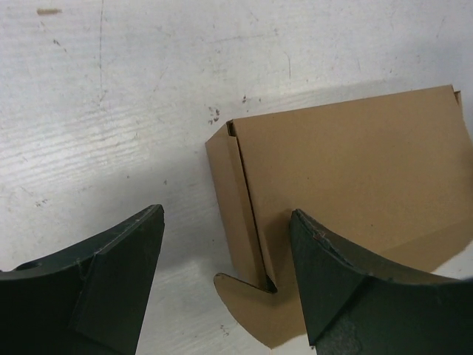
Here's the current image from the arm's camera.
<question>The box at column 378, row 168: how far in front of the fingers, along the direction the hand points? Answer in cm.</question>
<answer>3.8cm.</answer>
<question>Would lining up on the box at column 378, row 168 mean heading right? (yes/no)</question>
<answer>Yes.</answer>
